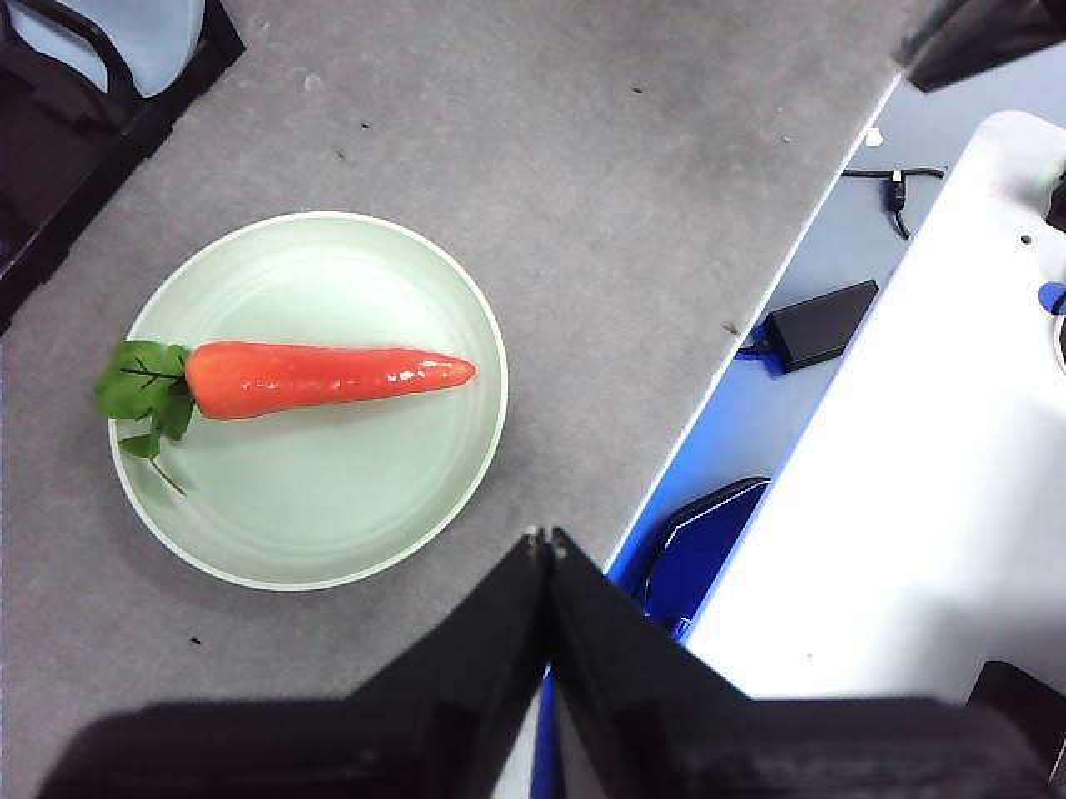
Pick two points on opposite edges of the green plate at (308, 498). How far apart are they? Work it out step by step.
Actual span ~ 19.6 cm
Edge pixels: (273, 587), (349, 214)
Span in the image = sqrt((349 - 273)**2 + (587 - 214)**2) = 381 px
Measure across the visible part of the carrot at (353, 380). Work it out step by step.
Actual span ~ 13.4 cm
Edge pixels: (185, 380), (467, 380)
Span in the image = 467 - 185 = 282 px
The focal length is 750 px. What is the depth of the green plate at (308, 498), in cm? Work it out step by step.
Distance = focal length * actual span / span in the image = 750 * 19.6 / 381 = 38.6 cm
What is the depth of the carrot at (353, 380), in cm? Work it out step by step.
Distance = focal length * actual span / span in the image = 750 * 13.4 / 282 = 35.6 cm
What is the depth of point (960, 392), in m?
0.39
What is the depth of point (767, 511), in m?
0.38
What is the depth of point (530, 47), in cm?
46.3
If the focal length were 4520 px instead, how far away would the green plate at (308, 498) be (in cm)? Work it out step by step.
Distance = focal length * actual span / span in the image = 4520 * 19.6 / 381 = 232.5 cm
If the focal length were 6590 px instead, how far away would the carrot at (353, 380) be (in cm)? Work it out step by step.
Distance = focal length * actual span / span in the image = 6590 * 13.4 / 282 = 313.1 cm
